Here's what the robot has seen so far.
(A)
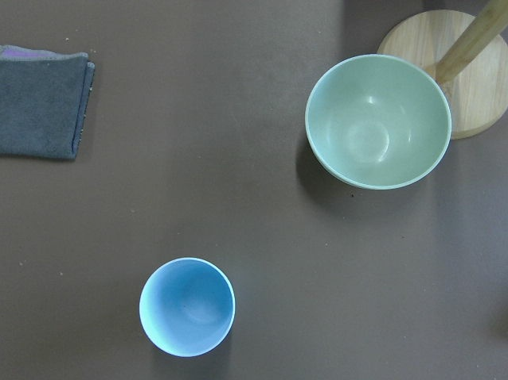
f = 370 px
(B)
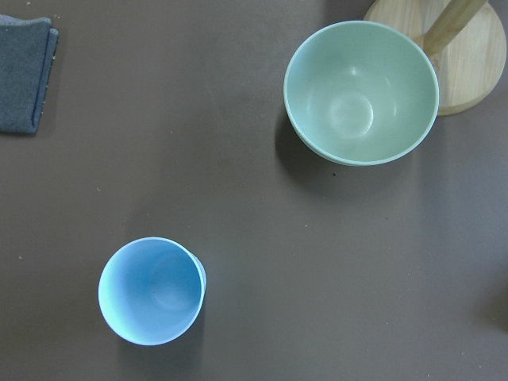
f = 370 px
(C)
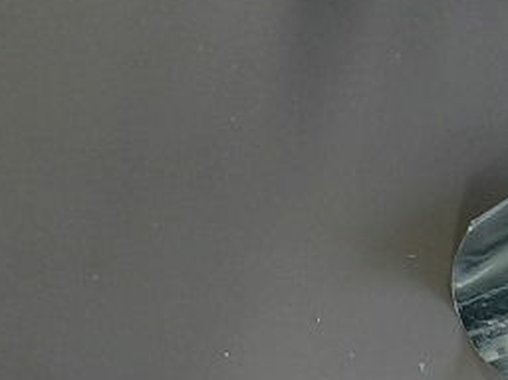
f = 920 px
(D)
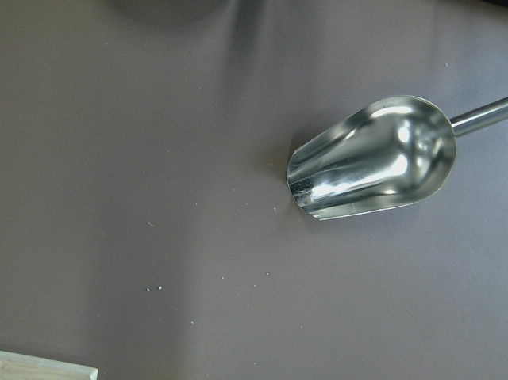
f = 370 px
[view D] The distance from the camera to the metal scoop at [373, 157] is 33 centimeters.
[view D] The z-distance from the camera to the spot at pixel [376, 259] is 36 centimeters.
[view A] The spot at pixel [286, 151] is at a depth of 40 centimeters.
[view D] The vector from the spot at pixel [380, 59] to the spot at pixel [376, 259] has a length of 20 centimeters.
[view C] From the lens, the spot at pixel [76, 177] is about 36 centimeters away.
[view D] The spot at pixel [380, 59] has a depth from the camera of 36 centimeters.
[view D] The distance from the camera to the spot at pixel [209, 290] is 35 centimeters.
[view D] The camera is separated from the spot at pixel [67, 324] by 34 centimeters.
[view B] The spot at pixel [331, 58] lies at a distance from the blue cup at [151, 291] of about 28 centimeters.
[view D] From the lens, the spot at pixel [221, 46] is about 35 centimeters away.
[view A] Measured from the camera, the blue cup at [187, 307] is 37 centimeters away.
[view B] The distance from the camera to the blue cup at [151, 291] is 35 centimeters.
